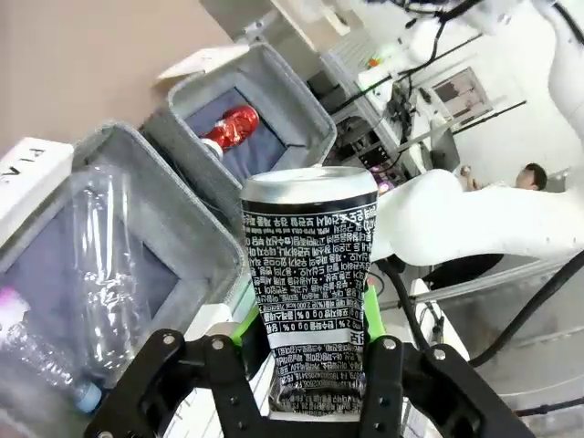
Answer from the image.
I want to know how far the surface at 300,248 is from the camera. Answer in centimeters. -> Maybe 11.0 centimeters.
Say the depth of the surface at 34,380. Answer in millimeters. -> 233 millimeters, roughly.
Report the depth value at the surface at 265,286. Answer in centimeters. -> About 11.9 centimeters.
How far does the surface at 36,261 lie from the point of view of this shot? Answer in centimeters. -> 28.6 centimeters.
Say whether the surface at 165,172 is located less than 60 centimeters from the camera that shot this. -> Yes
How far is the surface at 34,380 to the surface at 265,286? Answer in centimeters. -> My estimate is 30.9 centimeters.
